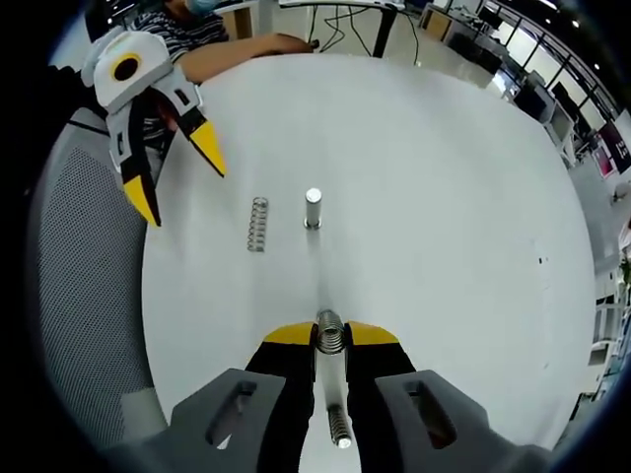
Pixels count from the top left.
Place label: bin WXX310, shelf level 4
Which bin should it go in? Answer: It should go in bin WXX310.
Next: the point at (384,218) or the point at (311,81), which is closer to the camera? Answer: the point at (384,218)
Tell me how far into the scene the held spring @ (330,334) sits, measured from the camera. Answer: ~11.4 centimetres
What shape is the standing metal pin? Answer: A cylinder
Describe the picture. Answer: A gripper with yellow-tipped fingers holds a metal spring over a white table with another spring and metal pins, while a second gripper and a seated person are at the upper left.
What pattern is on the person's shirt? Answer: Dark and light stripes
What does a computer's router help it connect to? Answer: A network or the internet
